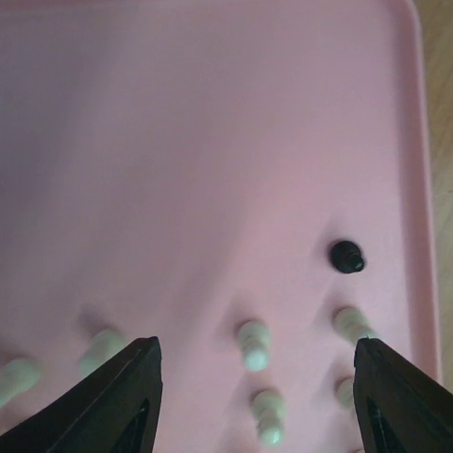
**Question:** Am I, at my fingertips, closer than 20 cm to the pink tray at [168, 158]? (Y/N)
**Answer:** Y

